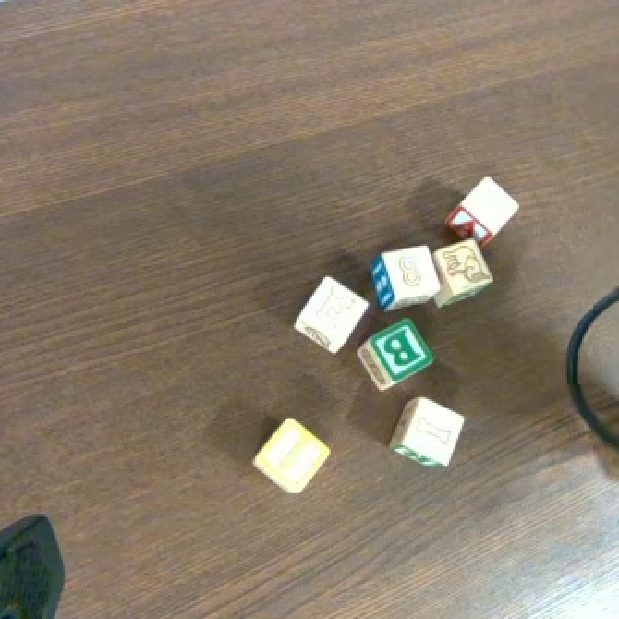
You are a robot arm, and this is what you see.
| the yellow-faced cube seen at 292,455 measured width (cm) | 3 |
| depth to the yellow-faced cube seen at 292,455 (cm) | 32 |
